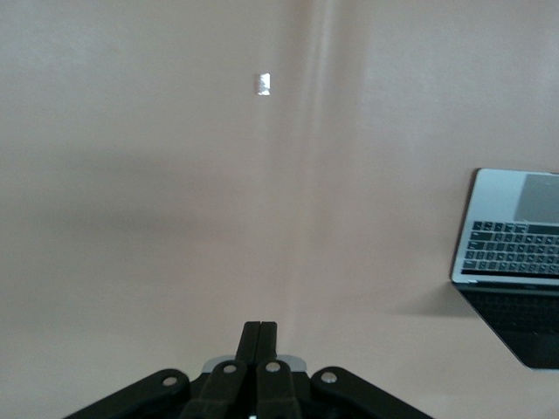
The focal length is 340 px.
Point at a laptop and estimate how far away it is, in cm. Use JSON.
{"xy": [505, 270], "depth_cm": 60.8}
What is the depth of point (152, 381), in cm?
10.9
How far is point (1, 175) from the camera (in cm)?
53.2
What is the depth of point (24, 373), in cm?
64.6
